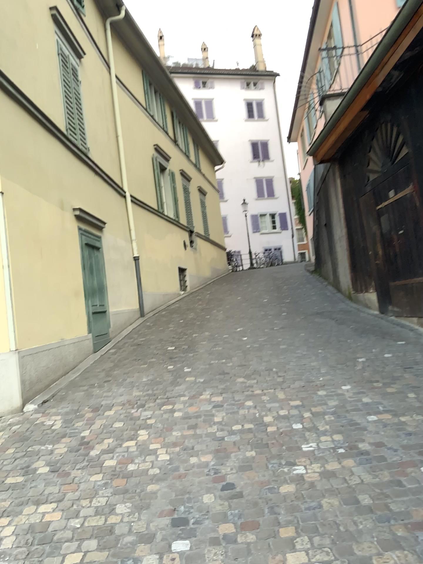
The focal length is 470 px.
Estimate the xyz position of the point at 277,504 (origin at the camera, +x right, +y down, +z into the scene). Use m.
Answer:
(0.36, 1.25, 2.62)

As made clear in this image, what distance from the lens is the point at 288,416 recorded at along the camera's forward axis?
3891 mm

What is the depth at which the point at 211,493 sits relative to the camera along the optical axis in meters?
2.80

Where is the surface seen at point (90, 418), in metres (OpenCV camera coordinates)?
(-1.10, 1.24, 4.23)

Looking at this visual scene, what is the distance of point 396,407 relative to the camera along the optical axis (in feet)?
12.5

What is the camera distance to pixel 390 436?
131 inches

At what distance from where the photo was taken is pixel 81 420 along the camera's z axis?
4195mm

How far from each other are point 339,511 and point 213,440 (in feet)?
4.09

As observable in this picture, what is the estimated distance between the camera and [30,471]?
331 centimetres

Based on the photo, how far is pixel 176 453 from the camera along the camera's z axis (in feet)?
11.1

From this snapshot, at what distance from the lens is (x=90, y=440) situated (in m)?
3.74

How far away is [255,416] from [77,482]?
1544 millimetres

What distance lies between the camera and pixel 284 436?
351 centimetres

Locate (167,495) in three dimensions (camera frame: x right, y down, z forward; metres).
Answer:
(-0.27, 1.29, 2.83)
